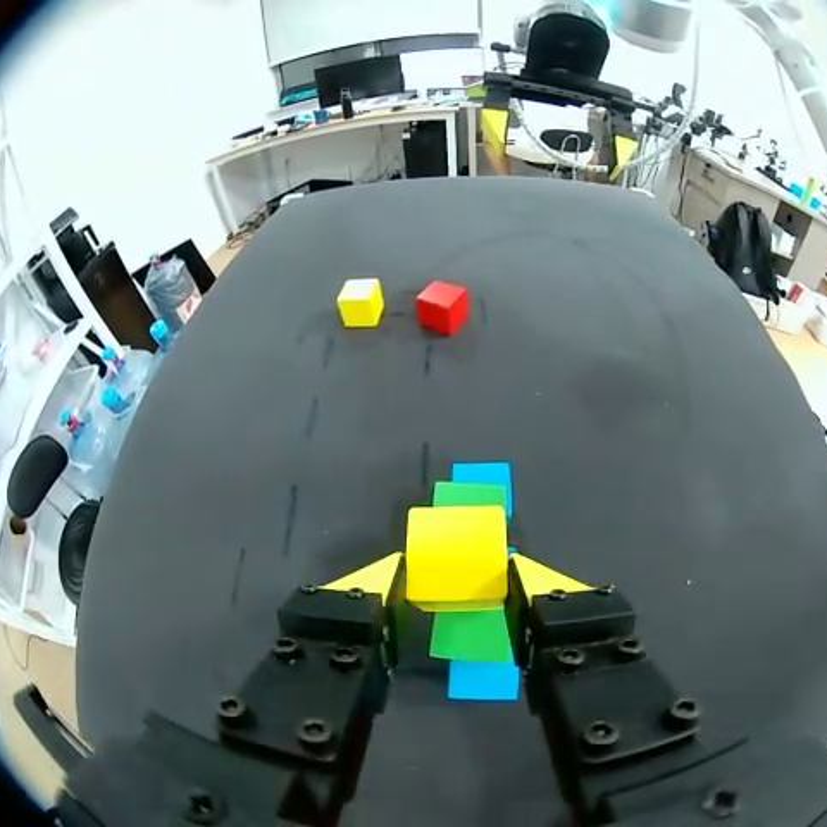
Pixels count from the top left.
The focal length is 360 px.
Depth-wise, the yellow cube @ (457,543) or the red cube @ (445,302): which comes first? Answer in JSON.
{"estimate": "yellow cube"}
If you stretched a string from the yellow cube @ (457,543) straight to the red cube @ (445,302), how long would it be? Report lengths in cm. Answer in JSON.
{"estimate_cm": 20.7}
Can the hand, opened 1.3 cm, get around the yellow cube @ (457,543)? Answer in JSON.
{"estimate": false}
